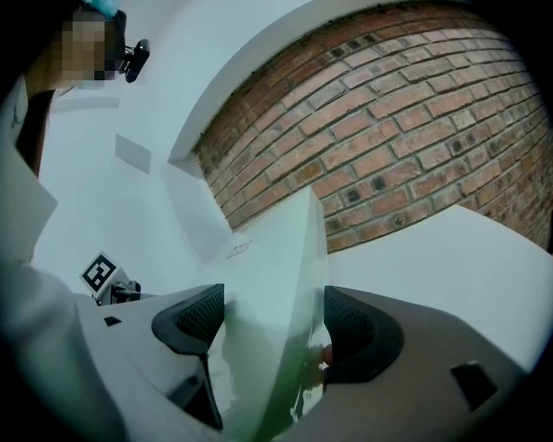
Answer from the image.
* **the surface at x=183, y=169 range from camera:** 51.9 cm
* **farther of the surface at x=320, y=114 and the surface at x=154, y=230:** the surface at x=154, y=230
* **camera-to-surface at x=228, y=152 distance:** 47.3 cm
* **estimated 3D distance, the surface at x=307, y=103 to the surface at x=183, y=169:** 57.5 cm
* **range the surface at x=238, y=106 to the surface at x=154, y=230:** 55.4 cm
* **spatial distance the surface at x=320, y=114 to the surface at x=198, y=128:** 45.2 cm
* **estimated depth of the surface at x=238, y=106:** 39.3 cm
